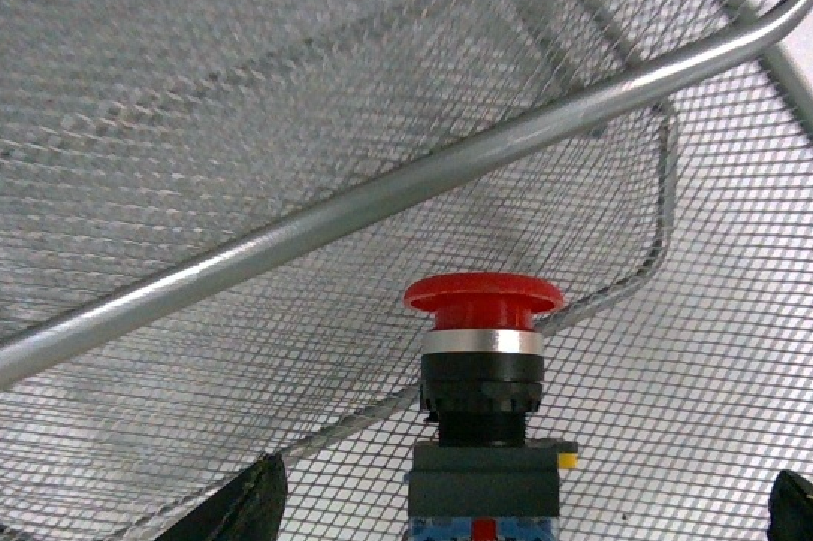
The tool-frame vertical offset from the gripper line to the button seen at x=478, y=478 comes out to 16 mm down.
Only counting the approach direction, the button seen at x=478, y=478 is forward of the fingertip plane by 14 mm.
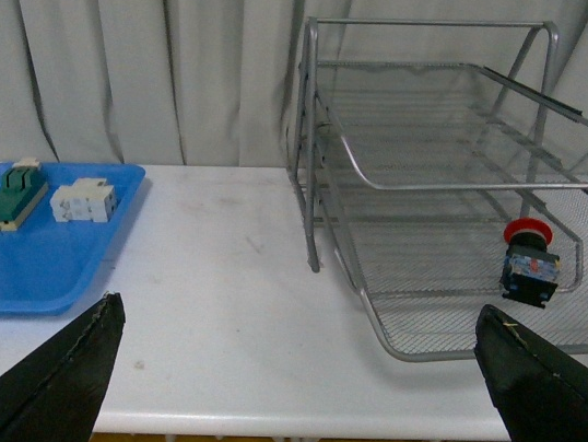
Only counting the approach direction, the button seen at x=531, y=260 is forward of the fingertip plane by 188 mm.
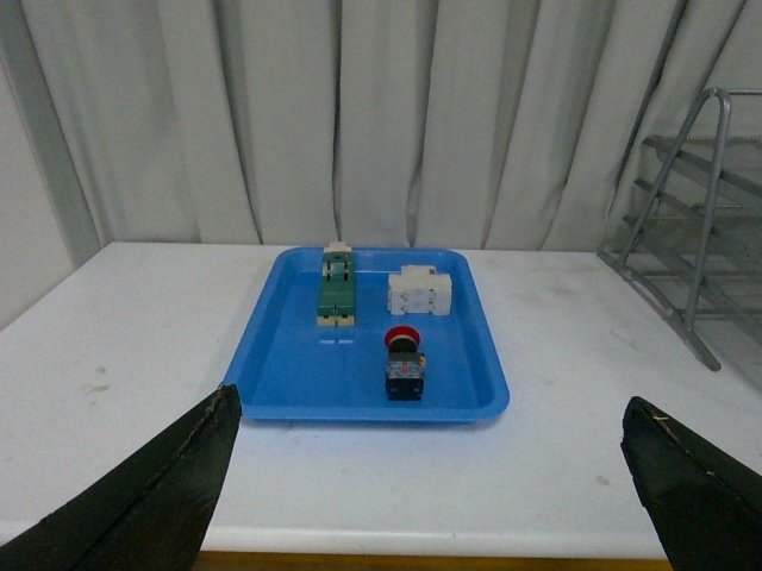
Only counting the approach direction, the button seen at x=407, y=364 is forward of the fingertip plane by 280 mm.
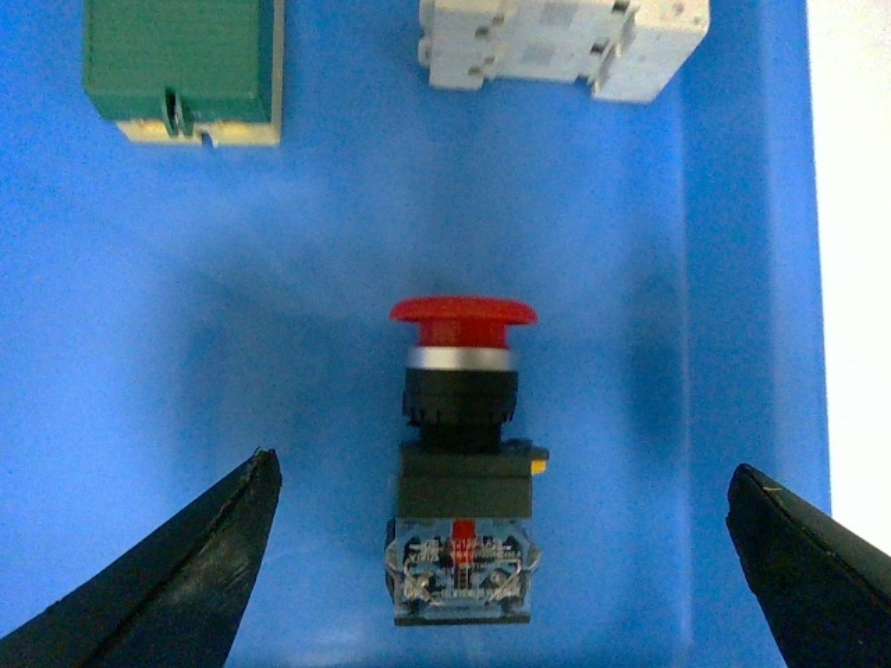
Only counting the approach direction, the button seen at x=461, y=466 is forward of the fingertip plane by 18 mm.
